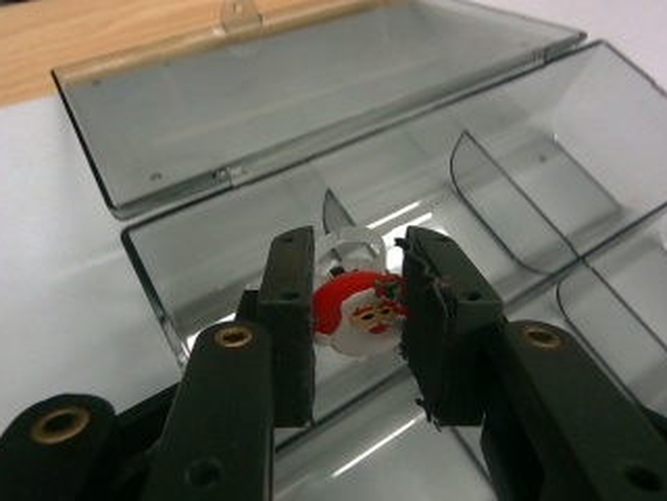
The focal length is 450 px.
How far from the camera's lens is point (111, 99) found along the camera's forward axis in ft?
0.586

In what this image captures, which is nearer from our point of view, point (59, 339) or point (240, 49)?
point (59, 339)

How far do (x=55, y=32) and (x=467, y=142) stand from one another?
8.49 inches

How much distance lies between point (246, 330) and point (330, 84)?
156mm

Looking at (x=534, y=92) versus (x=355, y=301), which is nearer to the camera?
(x=355, y=301)

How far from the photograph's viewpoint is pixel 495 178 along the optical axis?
0.608 ft

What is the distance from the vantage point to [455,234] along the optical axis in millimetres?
172

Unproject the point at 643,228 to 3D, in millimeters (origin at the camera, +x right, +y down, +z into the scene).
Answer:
(124, -9, 185)

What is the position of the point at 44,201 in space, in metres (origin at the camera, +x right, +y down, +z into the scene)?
(-0.105, -0.018, 0.159)

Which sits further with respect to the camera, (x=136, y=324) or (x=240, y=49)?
(x=240, y=49)

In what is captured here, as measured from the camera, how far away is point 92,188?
0.540ft

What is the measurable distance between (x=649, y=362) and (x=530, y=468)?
12.9 centimetres

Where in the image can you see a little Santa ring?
[357, 312]

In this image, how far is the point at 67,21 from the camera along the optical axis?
0.766 feet

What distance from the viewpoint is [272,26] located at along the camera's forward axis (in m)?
0.227

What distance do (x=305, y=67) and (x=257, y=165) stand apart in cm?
10.5

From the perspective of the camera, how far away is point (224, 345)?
0.228ft

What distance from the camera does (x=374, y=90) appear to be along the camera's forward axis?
0.655 feet
